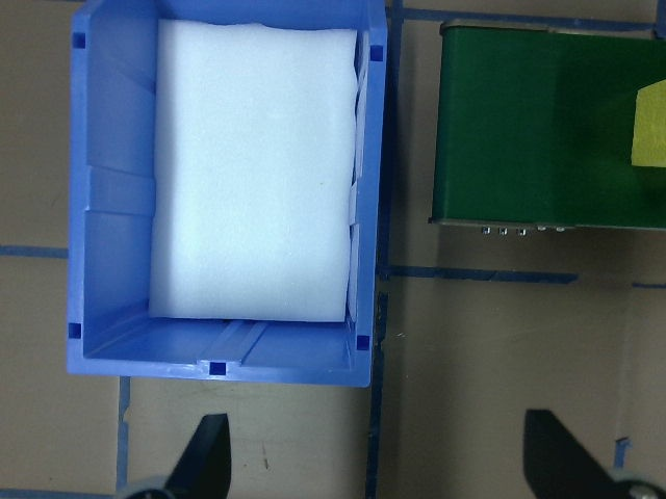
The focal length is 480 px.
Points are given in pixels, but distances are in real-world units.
Please compute the straight-line distance between the spot at (508, 238) and the spot at (447, 113).
Answer:
roughly 13.8 centimeters
Please compute the straight-line distance between the spot at (554, 472) and the spot at (372, 396).
Answer:
roughly 34.9 centimeters
Please compute the straight-line distance between the spot at (423, 17) and the spot at (410, 420).
Answer:
roughly 37.4 centimeters
depth from camera for the spot at (447, 113)
Answer:
Depth: 38.5 centimeters.
How much distance separates the camera from the spot at (423, 17)?
Answer:
42.9 centimeters or so.
Can you tell how far the spot at (372, 396) is from the camera?
Answer:
I'd estimate 45.9 centimeters.
